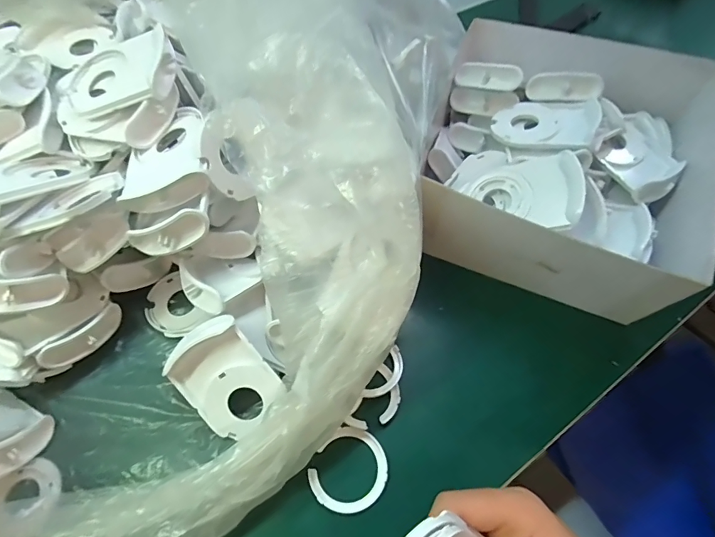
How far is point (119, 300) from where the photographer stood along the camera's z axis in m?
0.330

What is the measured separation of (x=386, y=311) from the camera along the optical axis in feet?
0.830

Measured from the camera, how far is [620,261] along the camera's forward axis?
0.909 ft

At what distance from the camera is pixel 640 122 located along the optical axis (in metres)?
0.370

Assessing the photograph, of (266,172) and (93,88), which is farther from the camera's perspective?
(93,88)

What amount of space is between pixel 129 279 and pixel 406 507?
0.835 ft

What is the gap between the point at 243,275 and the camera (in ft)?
0.995

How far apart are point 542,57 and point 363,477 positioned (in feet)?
1.279

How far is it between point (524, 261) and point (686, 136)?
0.179 metres

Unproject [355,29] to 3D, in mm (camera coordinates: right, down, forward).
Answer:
(-1, -152, 273)

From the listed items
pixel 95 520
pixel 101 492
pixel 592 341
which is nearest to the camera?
pixel 95 520

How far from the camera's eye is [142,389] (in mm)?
305

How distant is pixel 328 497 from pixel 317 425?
6.8 centimetres

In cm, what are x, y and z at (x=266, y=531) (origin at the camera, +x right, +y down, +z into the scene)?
(-5.5, 16.0, 26.1)

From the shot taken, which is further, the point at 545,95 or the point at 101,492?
the point at 545,95

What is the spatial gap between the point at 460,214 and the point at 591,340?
0.155 m

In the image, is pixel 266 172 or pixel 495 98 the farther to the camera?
pixel 495 98

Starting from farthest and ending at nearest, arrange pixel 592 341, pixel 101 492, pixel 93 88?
pixel 592 341
pixel 93 88
pixel 101 492

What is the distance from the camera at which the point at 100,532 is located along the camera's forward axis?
0.750 ft

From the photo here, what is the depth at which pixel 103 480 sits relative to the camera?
0.879ft

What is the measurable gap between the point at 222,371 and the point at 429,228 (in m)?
0.189

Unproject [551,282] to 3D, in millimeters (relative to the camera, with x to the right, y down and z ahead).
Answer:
(151, 11, 335)

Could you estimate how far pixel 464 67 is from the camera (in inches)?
14.79
